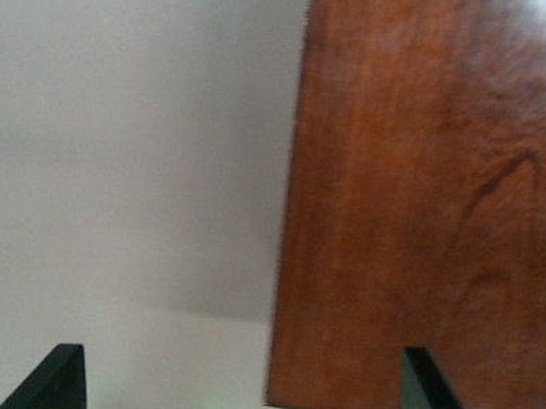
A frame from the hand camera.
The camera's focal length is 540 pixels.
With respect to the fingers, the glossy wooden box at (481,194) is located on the right.
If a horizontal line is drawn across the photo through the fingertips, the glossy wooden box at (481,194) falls above it.
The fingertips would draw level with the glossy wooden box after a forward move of 0.204m.
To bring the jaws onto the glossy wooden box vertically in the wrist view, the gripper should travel 0.028m up.
